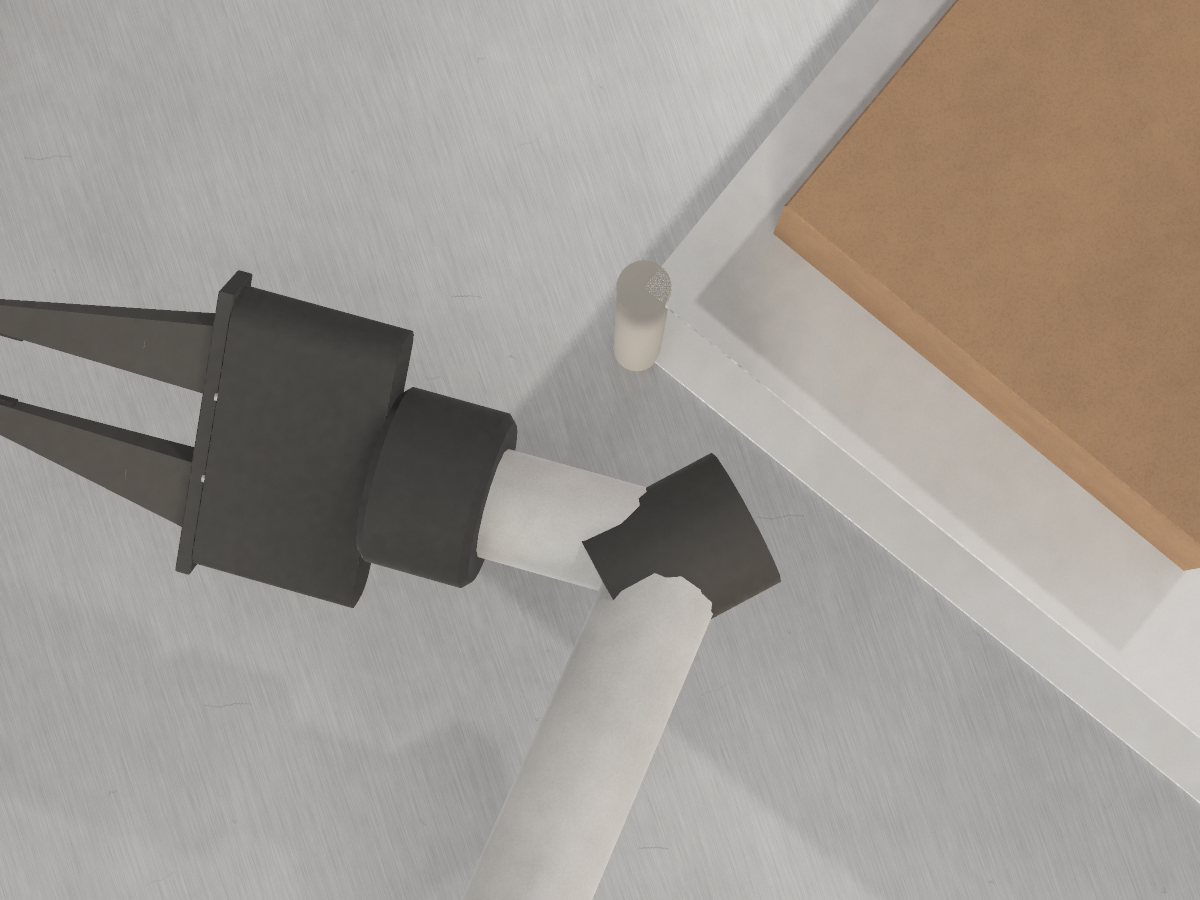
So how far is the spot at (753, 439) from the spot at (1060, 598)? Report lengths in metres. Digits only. 0.23
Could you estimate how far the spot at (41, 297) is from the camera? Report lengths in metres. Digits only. 1.29
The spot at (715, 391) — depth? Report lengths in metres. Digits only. 1.28
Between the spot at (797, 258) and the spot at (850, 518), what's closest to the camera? spot at (797, 258)
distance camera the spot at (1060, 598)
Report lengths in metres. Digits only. 1.08
